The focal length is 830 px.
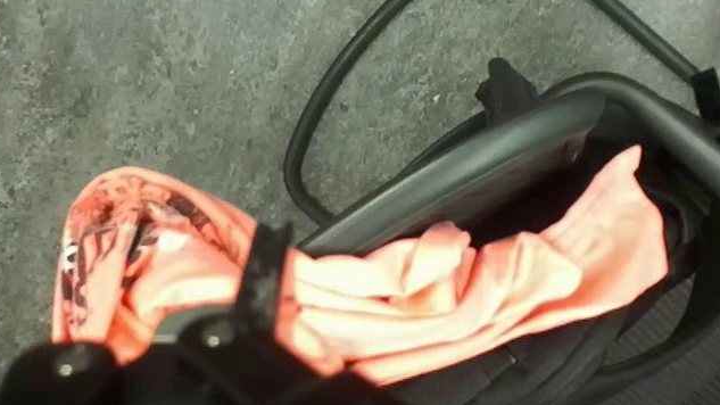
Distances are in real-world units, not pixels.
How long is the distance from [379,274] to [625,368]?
0.941 ft

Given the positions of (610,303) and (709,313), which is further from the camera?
(709,313)

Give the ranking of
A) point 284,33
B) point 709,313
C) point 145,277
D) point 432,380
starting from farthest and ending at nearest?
point 284,33 > point 709,313 > point 432,380 > point 145,277

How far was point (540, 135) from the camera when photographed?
439mm

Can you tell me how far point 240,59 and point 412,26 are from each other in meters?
0.305

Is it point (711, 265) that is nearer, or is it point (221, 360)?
point (221, 360)

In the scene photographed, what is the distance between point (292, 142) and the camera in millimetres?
1446

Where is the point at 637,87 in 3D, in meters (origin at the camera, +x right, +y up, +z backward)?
(0.215, 0.090, -0.644)

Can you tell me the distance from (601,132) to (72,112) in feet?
3.734

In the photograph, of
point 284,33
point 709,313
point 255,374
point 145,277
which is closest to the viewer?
point 255,374

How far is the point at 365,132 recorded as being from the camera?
1431 mm

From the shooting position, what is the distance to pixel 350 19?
137.2 centimetres

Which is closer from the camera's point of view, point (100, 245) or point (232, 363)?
point (232, 363)

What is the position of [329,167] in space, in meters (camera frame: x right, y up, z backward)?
(-0.055, 0.062, -1.467)

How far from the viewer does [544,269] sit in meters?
0.518

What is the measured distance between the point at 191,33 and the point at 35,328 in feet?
2.362

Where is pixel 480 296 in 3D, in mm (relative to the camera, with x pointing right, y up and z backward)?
(69, -53, -482)

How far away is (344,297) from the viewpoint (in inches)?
16.59

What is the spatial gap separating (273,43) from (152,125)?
11.00 inches

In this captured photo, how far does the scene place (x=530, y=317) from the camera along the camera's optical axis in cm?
53.1

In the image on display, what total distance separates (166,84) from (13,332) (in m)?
0.656

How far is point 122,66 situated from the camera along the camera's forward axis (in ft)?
4.825

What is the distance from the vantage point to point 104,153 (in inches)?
60.64
